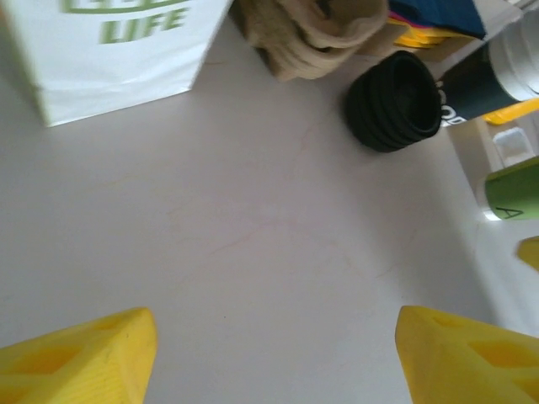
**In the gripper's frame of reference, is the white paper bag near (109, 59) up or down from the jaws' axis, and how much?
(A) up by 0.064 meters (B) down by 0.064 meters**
(A) up by 0.064 meters

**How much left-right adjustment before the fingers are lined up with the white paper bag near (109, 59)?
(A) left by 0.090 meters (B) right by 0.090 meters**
(A) left by 0.090 meters

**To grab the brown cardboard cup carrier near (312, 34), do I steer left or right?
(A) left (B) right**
(B) right

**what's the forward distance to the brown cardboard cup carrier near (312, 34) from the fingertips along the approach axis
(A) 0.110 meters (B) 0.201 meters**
(B) 0.201 meters

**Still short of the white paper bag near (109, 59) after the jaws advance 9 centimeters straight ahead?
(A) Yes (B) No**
(A) Yes

